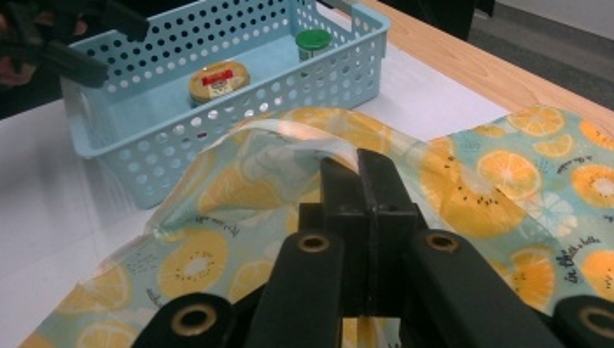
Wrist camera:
[INFO] farther from lens, the spot at pixel (397, 112) or the spot at pixel (494, 172): spot at pixel (397, 112)
[INFO] farthest of the spot at pixel (46, 149) and the spot at pixel (259, 44): spot at pixel (259, 44)
[INFO] the spot at pixel (401, 48) distance to camera (m): 0.508
[INFO] estimated depth of the spot at pixel (2, 292) (m): 0.313
